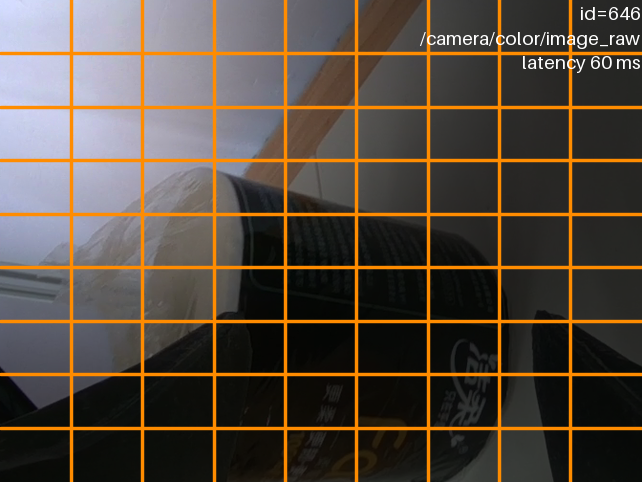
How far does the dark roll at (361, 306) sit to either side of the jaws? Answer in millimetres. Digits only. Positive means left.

8

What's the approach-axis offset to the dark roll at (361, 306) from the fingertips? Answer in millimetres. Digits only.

24

